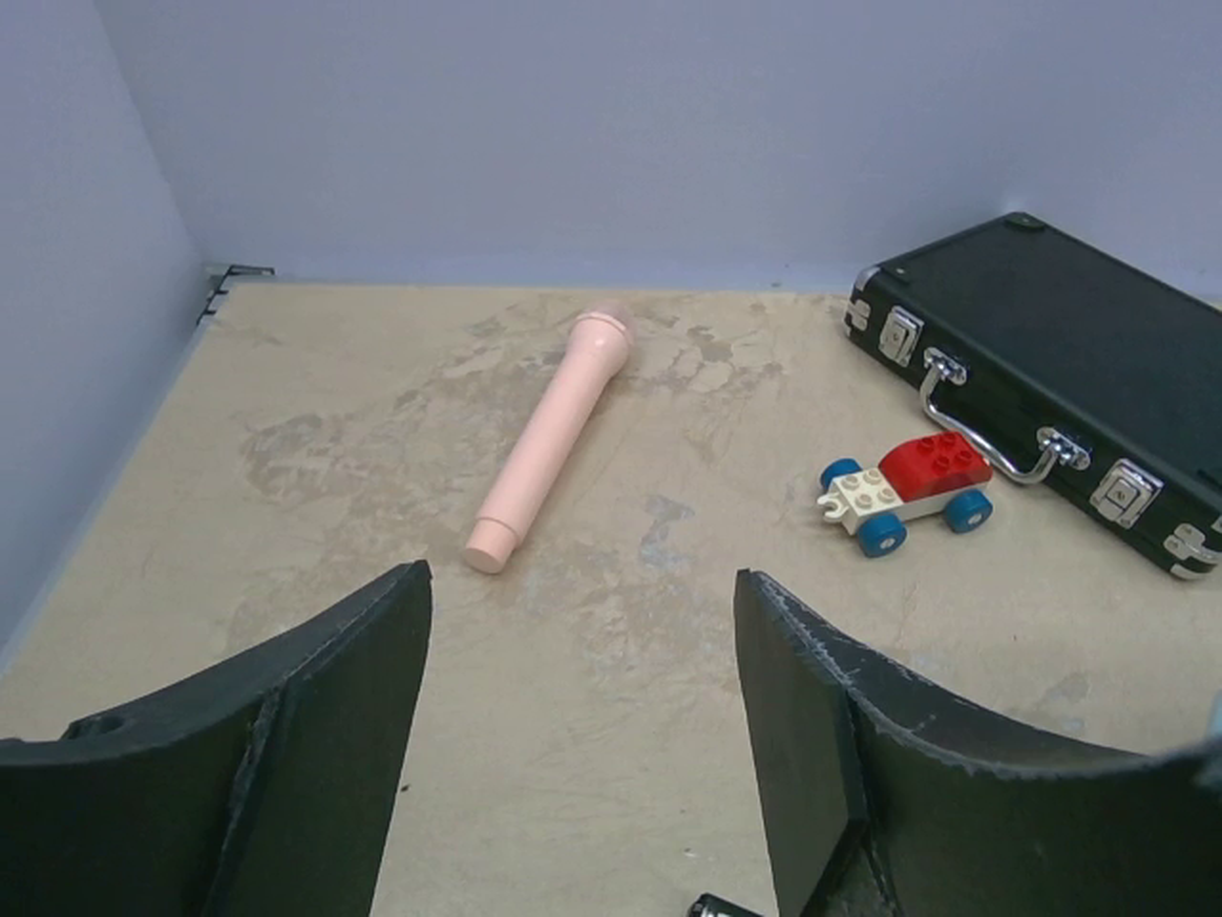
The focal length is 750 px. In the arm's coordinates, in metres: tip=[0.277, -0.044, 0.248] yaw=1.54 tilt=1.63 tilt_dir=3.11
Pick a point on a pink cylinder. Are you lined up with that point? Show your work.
Pink cylinder: pixel (600, 339)
Where the gripper would land if it went straight down: (589, 914)
Offset right in the image ≈ -0.002 m
Offset up in the image ≈ 0.346 m
Image right, in the arm's axes = (cos(yaw), sin(yaw)) = (cos(1.54), sin(1.54)) = (0.031, 1.000)
Image up, in the arm's axes = (-sin(yaw), cos(yaw)) = (-1.000, 0.031)
Move = offset right × image right + offset up × image up = -0.002 × (0.031, 1.000) + 0.346 × (-1.000, 0.031) = (-0.346, 0.009) m
New position = tip + move = (0.277, -0.044) + (-0.346, 0.009) = (-0.069, -0.035) m
Length of the move = √((-0.346)² + 0.009²) = 0.346 m
Lined up (within 0.02 m)? 0.346 ≥ 0.02, so no
